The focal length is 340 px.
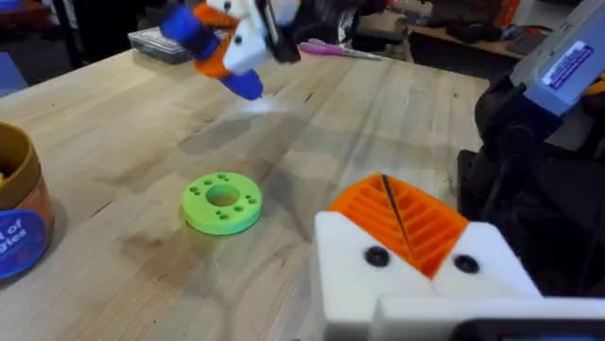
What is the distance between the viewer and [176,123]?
536 millimetres

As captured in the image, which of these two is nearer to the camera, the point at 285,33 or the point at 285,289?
the point at 285,289

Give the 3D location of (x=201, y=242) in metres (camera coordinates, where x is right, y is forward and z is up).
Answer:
(-0.102, 0.358, -0.071)

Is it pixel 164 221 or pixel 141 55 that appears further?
pixel 141 55

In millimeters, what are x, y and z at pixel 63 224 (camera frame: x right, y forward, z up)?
(-245, 357, -53)

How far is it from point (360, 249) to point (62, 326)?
28.2 centimetres

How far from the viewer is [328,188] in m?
0.45

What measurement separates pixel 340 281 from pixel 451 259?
0.131 ft

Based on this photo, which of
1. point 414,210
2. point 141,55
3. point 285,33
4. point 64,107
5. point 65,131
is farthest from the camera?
point 141,55

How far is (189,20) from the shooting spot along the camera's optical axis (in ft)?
1.18

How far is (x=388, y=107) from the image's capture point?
25.90 inches

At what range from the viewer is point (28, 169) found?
280 millimetres

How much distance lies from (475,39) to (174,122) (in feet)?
5.42

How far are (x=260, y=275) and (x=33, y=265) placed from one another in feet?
0.68

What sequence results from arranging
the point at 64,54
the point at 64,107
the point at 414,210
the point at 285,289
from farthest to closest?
the point at 64,54
the point at 64,107
the point at 285,289
the point at 414,210

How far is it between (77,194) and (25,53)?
3183mm

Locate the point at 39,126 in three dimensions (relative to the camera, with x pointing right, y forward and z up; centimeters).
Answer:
(-37.2, 49.1, 6.8)

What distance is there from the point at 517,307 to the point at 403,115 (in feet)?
1.92

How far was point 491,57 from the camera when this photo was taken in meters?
1.65

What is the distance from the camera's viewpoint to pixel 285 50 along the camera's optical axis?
374mm

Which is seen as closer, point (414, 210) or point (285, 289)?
point (414, 210)

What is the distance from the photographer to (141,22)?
93.07 inches

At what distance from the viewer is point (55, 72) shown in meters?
2.51
